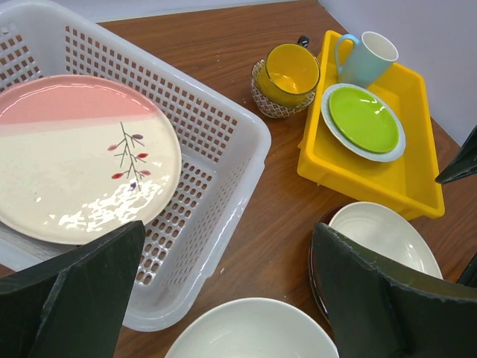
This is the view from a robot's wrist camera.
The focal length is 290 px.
> If you use the bowl at [370, 224] as a reference, is the woven coaster at [272, 110] on the left or the right in the photo?
left
> In the image, to move the plastic bin at [47, 40] to the woven coaster at [272, 110], is the direction down or up?
down
> Moving the plastic bin at [47, 40] toward the woven coaster at [272, 110]: is that a move to the left or to the right in this view?
right
> The bowl at [370, 224] doesn't move. Which direction in the frame, up or down, does the plastic bin at [47, 40] have to travel to reach it?
down
